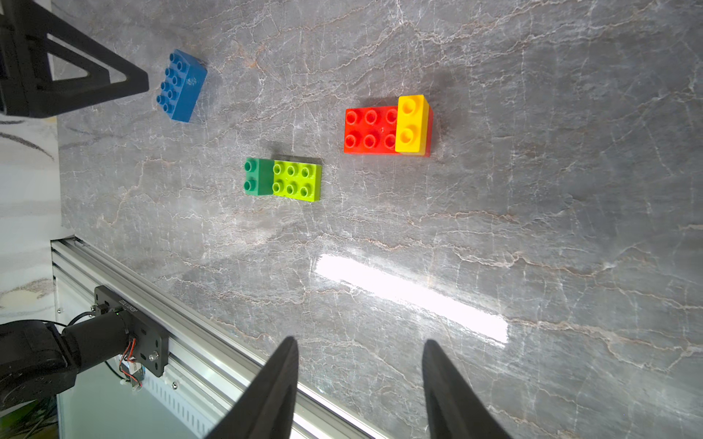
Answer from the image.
<question>Can the hand, opened 4 centimetres, get around the dark-green brick @ (258,177)? True or false?</question>
<answer>True.</answer>
<question>How far is the yellow brick @ (409,123) from the red brick @ (369,129)?</question>
<answer>About 4.0 centimetres, straight-line.</answer>
<question>The dark-green brick @ (258,177) and the yellow brick @ (409,123): which one is nearer to the camera?</question>
<answer>The nearer one is the yellow brick.</answer>
<question>Tell me how far into the scene the lime-green brick @ (296,181) sits, measured from the camera.</question>
<answer>That's 22.7 centimetres.</answer>
